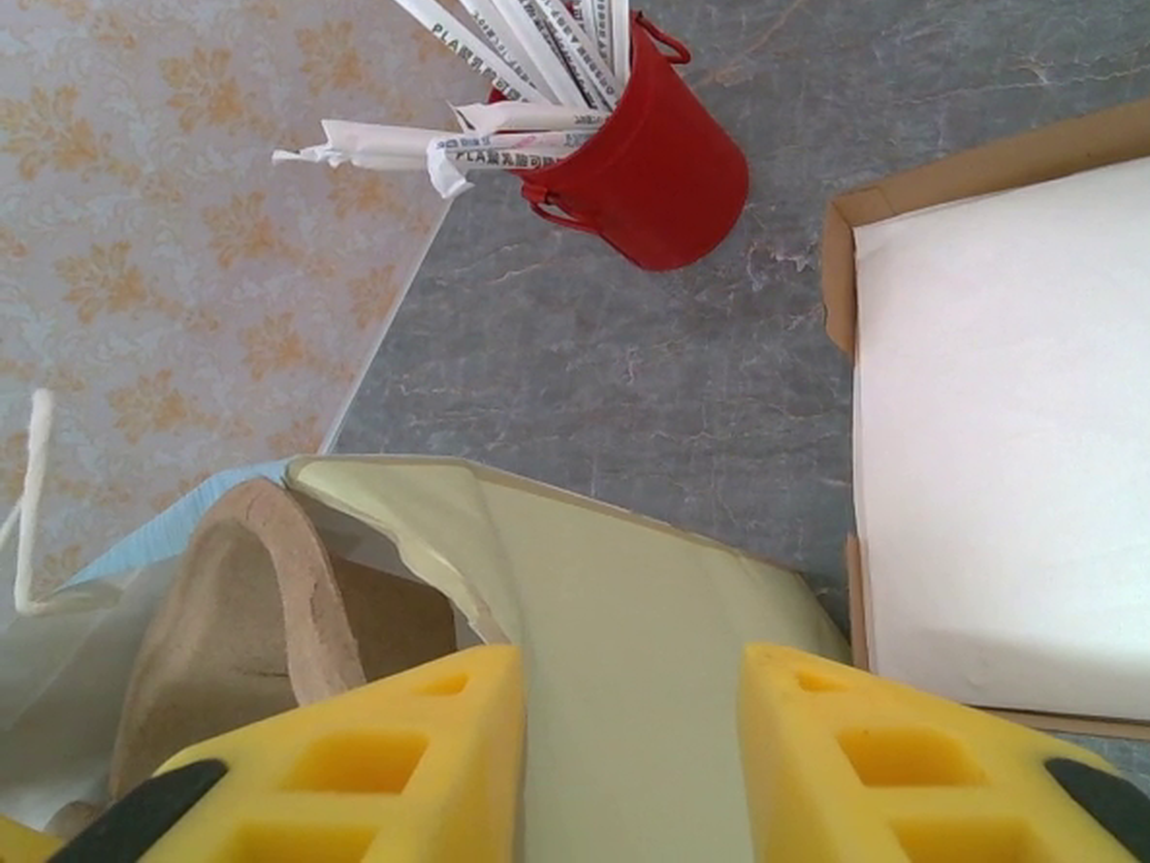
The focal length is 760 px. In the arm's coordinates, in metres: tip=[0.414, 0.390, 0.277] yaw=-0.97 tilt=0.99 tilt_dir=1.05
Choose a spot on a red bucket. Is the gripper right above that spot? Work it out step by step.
Red bucket: at (650, 165)
Spot straight below the gripper: (994, 695)
Gap right in the image ~ -0.097 m
Gap up in the image ~ 0.236 m
Image right, in the arm's axes = (cos(yaw), sin(yaw)) = (cos(-0.97), sin(-0.97)) = (0.565, -0.825)
Image up, in the arm's axes = (-sin(yaw), cos(yaw)) = (0.825, 0.565)
Move = gap right * image right + gap up * image up = -0.097 * (0.565, -0.825) + 0.236 * (0.825, 0.565) = (0.140, 0.213) m
Target = tip + move = (0.414, 0.390) + (0.140, 0.213) = (0.554, 0.603) m
Distance to move = sqrt(0.140**2 + 0.213**2) = 0.255 m
Lined up (within 0.02 m)? 0.255 >= 0.02, so no
